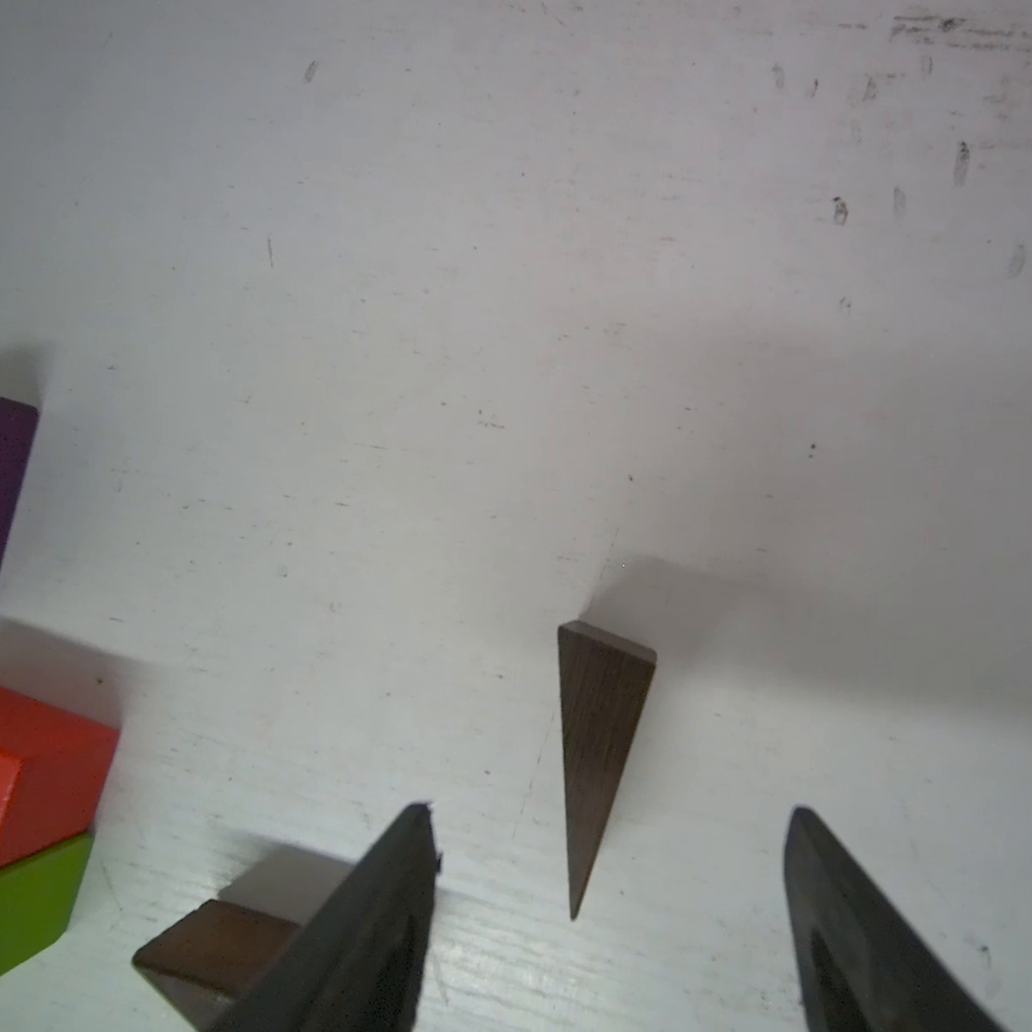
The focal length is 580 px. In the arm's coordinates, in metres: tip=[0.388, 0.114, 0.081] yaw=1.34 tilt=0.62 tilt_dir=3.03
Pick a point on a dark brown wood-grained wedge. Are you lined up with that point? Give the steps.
Dark brown wood-grained wedge: pixel (610, 664)
Where the gripper would land if lowered vertically: (614, 762)
Offset right in the picture ~ -0.001 m
Offset up in the picture ~ 0.022 m
Picture right, in the arm's axes = (cos(yaw), sin(yaw)) = (cos(1.34), sin(1.34)) = (0.229, 0.973)
Picture up, in the arm's axes = (-sin(yaw), cos(yaw)) = (-0.973, 0.229)
Move = offset right * picture right + offset up * picture up = -0.001 * (0.229, 0.973) + 0.022 * (-0.973, 0.229) = (-0.022, 0.004) m
Goal = tip + move = (0.388, 0.114) + (-0.022, 0.004) = (0.366, 0.118) m
Length of the move = sqrt((-0.022)**2 + 0.004**2) = 0.022 m
Lined up (within 0.02 m)? 0.022 >= 0.02, so no
